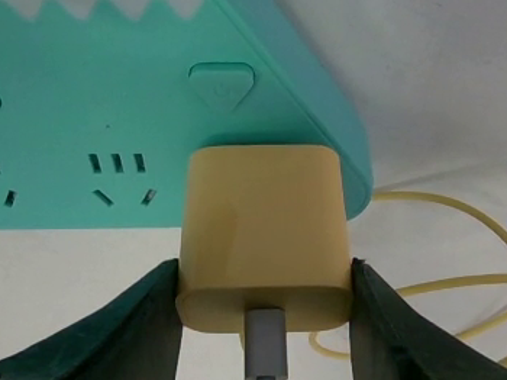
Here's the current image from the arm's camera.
> Which side of the image is free of the power strip, right or left?
(1) left
(2) right
2
> If the arms must not cross, with one working from the image's left and the other from its right, which object goes to the left arm, the yellow plug or the power strip?
(1) the yellow plug
(2) the power strip
2
